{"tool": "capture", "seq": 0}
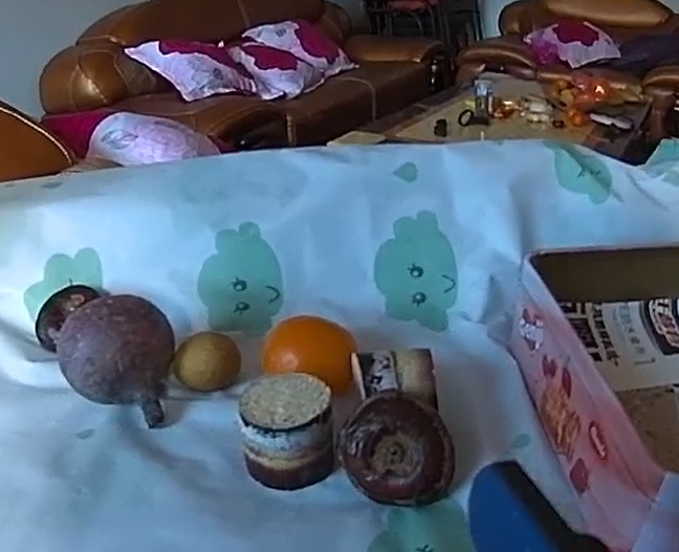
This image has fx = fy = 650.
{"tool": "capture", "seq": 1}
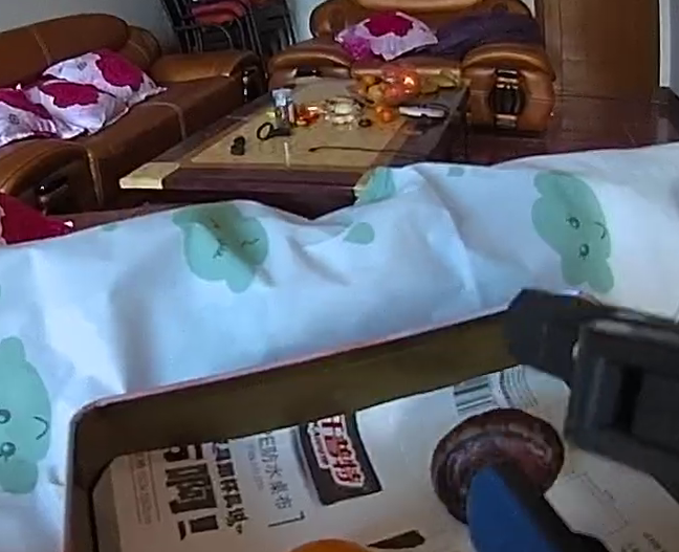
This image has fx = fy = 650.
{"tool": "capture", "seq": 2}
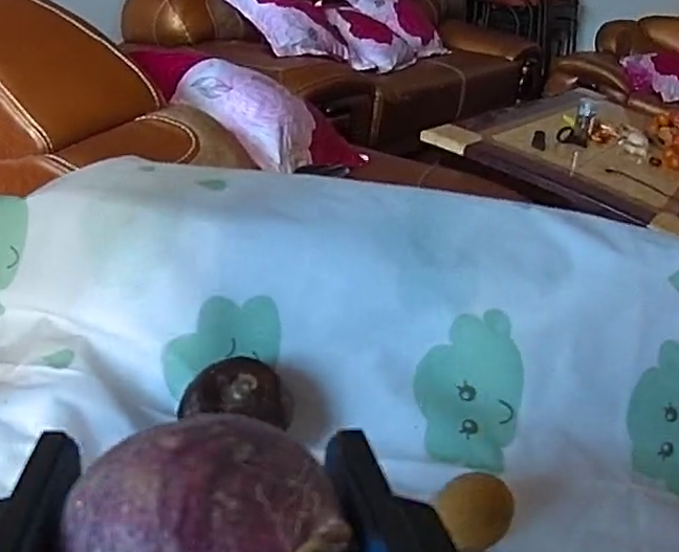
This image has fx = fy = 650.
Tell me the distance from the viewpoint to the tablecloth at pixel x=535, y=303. ~251 mm
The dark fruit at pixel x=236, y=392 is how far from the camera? ~216 mm
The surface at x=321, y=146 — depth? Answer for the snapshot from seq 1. ~1750 mm
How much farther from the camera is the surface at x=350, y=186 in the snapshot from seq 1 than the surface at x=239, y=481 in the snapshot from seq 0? 1250 mm
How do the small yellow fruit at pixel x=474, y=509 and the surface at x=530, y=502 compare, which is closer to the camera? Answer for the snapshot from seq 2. the small yellow fruit at pixel x=474, y=509
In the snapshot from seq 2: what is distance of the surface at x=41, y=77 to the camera ~934 mm
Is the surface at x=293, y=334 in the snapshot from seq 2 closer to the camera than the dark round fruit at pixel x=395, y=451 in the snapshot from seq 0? no
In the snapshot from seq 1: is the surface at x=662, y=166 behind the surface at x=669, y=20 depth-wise no
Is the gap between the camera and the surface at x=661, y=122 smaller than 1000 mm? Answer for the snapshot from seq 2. no
